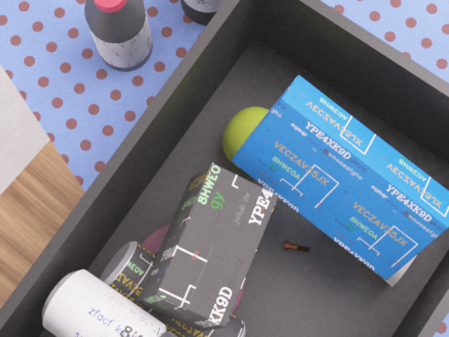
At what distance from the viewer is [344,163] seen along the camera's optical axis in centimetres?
86.2

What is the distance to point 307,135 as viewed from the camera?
2.824 feet

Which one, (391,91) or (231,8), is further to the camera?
(391,91)

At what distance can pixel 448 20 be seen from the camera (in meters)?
1.063

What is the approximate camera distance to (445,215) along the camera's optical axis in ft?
2.830

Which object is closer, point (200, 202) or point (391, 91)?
point (200, 202)

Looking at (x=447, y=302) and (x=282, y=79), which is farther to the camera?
(x=282, y=79)

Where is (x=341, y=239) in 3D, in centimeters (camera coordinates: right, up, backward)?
(10.3, -6.2, -91.2)

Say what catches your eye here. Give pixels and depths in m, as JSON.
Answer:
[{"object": "box", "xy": [344, 179], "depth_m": 0.872}]

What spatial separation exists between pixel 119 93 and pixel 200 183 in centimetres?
20.7

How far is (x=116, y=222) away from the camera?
3.263ft

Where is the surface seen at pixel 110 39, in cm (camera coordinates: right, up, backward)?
(-10.5, 11.9, -95.5)

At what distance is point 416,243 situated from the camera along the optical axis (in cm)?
88.0

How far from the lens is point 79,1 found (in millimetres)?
1069

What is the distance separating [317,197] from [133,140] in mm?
167

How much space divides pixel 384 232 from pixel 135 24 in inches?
11.60

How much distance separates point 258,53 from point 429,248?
0.856ft

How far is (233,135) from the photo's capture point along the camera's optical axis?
97.9 cm
